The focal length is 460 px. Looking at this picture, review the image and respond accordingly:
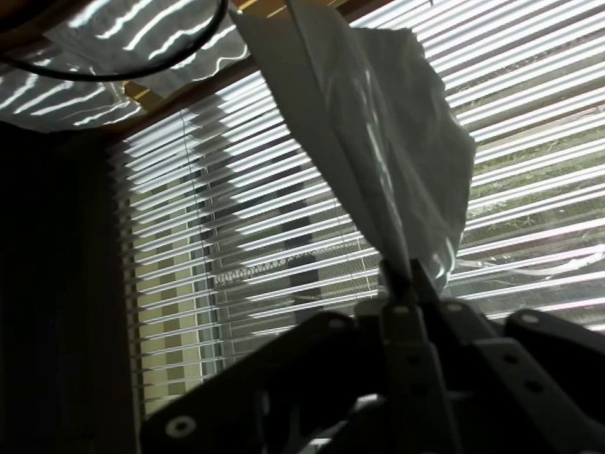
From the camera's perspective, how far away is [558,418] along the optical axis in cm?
7.7

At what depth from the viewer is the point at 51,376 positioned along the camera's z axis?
0.787m

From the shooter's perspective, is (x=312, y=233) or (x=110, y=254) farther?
(x=110, y=254)

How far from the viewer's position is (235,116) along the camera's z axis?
2.012 ft

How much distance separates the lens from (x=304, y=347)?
0.351ft

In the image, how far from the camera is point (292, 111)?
15.1 cm

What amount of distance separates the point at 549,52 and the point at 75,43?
18.37 inches

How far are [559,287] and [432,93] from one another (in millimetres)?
319

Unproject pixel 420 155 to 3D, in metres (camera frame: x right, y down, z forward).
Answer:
(0.042, -0.026, 0.164)

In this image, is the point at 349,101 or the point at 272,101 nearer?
the point at 349,101

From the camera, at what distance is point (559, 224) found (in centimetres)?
41.2

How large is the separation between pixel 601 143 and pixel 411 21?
0.221 m

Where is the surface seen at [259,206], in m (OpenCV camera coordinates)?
(-0.054, -0.026, 0.591)

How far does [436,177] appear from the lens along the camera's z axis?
16.3 centimetres

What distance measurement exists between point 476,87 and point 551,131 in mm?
84

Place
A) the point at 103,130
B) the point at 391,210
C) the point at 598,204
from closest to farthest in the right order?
the point at 391,210, the point at 598,204, the point at 103,130

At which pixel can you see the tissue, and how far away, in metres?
[375, 139], 0.152 metres

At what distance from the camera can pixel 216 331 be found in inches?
24.29
